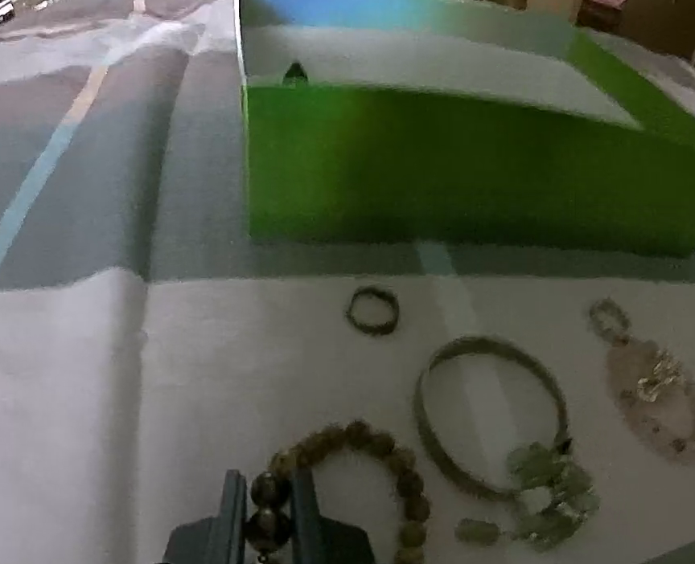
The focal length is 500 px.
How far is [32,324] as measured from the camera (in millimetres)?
166

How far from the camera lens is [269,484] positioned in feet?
0.41

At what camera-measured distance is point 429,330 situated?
19.0cm

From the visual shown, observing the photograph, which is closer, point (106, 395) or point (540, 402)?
point (106, 395)

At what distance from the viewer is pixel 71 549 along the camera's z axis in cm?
11.0

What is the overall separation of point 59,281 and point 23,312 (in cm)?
2.1

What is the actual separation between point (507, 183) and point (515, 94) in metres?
0.17

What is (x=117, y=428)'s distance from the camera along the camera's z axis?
141mm

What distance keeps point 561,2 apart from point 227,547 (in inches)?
102.26

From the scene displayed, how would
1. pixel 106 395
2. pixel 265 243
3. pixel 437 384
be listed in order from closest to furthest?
1. pixel 106 395
2. pixel 437 384
3. pixel 265 243

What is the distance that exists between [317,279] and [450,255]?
0.07 m

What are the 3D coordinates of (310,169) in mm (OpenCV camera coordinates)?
(-14, -44, 189)

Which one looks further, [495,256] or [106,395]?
[495,256]

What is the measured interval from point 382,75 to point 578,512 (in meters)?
0.29

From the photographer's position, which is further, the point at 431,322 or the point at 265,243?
the point at 265,243

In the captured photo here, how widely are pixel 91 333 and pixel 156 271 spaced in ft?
0.13

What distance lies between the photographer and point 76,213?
0.22 meters

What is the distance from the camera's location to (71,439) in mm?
136

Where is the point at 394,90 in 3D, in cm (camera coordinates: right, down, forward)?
(1.9, -6.9, 16.9)

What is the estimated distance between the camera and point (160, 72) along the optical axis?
338mm

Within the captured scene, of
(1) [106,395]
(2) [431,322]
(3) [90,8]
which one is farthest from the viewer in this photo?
(3) [90,8]

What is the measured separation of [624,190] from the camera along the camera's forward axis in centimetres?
21.9

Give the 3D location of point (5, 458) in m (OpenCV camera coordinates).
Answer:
(-0.111, 0.055, 0.126)
